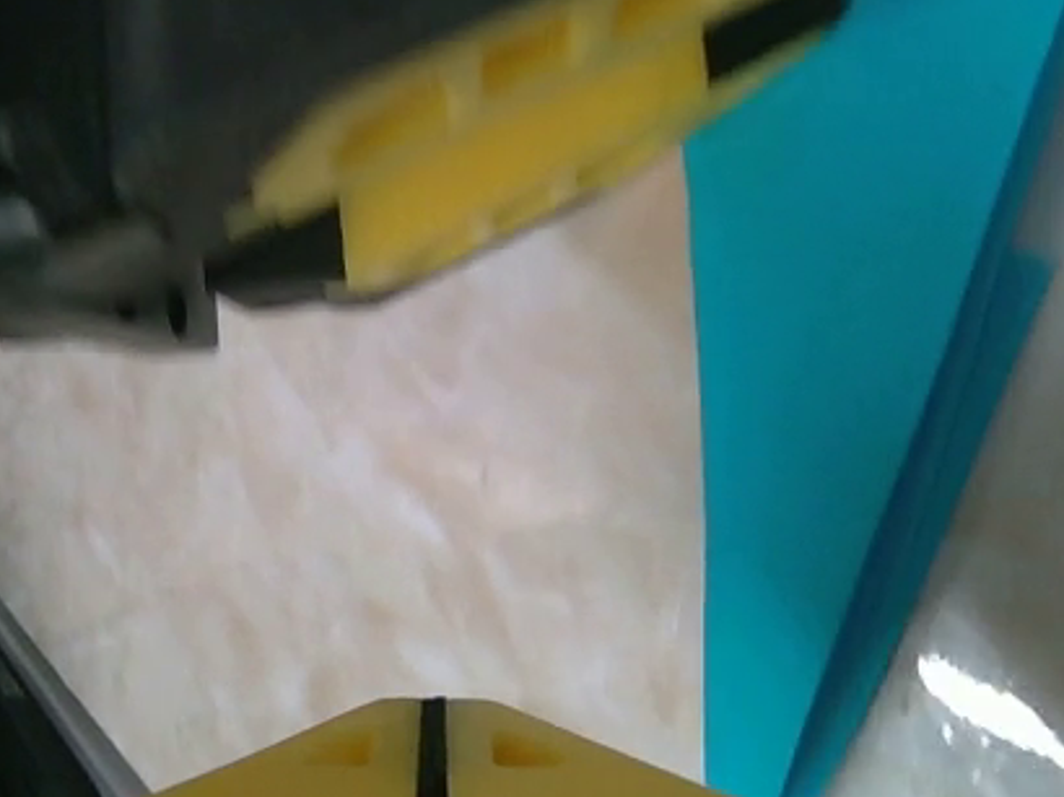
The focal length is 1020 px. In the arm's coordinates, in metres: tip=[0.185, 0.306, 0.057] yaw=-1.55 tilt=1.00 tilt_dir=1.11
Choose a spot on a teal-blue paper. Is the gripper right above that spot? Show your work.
Teal-blue paper: pixel (855, 198)
Where the gripper would land: (759, 647)
Offset right in the image ≈ 0.012 m
Offset up in the image ≈ 0.052 m
Image right, in the arm's axes = (cos(yaw), sin(yaw)) = (cos(-1.55), sin(-1.55)) = (0.021, -1.000)
Image up, in the arm's axes = (-sin(yaw), cos(yaw)) = (1.000, 0.021)
Move = offset right * image right + offset up * image up = 0.012 * (0.021, -1.000) + 0.052 * (1.000, 0.021) = (0.052, -0.011) m
Target = tip + move = (0.185, 0.306) + (0.052, -0.011) = (0.237, 0.295) m
Distance to move = sqrt(0.052^2 + (-0.011)^2) = 0.053 m
Lined up (within 0.02 m)? 0.053 >= 0.02, so no
